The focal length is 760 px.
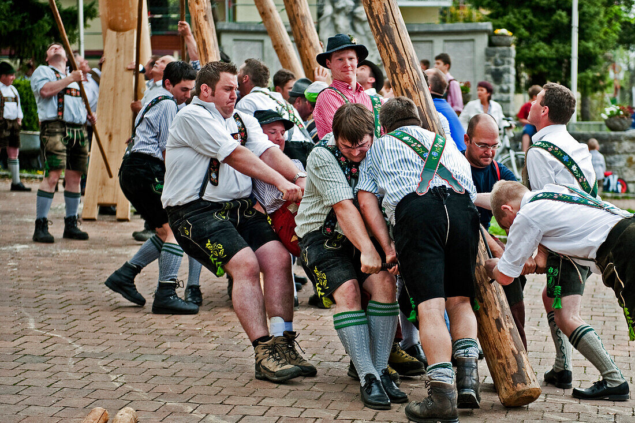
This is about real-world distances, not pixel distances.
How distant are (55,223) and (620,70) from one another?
3950 cm

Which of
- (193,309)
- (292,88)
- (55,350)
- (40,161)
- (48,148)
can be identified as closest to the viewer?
(55,350)

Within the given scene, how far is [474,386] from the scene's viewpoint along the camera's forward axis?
400 centimetres

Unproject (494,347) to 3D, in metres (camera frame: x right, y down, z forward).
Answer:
(1.01, 0.78, 4.30)

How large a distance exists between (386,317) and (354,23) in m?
15.3

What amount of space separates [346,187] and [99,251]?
5.35 m

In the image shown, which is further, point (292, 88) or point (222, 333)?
point (292, 88)

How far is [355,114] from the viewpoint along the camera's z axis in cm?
421

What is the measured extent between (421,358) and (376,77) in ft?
10.0

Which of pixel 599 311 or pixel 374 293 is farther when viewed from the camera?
pixel 599 311

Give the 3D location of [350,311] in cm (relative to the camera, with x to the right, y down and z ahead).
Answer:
(18, 56, 422)

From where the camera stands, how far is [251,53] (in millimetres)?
18359

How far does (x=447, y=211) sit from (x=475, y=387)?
3.11ft

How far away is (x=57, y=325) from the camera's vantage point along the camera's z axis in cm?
575

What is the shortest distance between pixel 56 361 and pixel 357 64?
3013 millimetres

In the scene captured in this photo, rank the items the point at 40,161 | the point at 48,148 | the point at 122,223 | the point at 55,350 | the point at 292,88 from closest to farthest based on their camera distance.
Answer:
the point at 55,350 < the point at 292,88 < the point at 48,148 < the point at 122,223 < the point at 40,161

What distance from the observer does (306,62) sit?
804 centimetres

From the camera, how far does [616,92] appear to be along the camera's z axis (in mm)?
42875

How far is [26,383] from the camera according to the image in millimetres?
4395

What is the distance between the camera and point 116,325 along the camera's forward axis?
19.1 ft

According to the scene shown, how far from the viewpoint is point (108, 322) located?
591 cm

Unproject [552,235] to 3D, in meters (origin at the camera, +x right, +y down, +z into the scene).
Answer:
(1.18, 0.12, 3.78)

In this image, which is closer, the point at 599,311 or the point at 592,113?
the point at 599,311
